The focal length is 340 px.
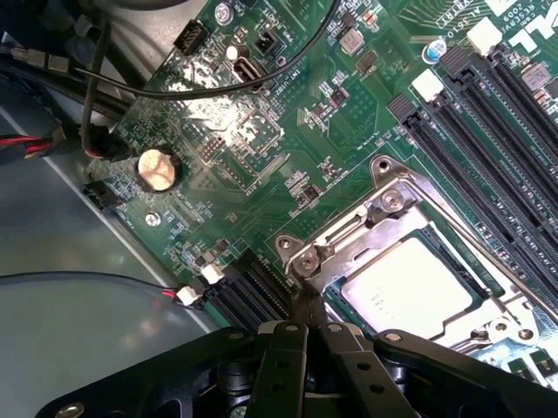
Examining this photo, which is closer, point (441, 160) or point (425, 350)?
point (425, 350)

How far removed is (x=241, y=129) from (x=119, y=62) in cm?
8.0

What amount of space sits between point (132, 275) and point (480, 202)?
0.161 metres

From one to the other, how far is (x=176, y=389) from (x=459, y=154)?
0.123 metres

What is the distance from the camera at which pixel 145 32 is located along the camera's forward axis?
0.163 metres

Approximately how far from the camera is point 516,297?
0.464 ft

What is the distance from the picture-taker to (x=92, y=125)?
146 mm

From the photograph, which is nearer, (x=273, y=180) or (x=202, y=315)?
(x=273, y=180)

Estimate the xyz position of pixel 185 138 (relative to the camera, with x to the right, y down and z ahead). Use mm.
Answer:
(-44, -35, 160)

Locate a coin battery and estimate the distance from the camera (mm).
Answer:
(156, 168), 163 mm

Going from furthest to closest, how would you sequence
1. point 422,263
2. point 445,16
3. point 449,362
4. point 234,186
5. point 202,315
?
point 202,315
point 234,186
point 422,263
point 445,16
point 449,362

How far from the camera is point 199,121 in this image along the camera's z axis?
156 millimetres

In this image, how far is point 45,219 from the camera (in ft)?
0.509

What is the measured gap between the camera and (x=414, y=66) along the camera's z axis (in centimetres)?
12.7

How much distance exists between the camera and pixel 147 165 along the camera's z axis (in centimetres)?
16.4

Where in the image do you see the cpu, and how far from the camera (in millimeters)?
(419,283), 144 millimeters

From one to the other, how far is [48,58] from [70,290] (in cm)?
9.1

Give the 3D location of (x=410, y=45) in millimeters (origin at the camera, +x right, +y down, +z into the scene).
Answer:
(48, -62, 125)

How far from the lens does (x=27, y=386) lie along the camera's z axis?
11.3cm
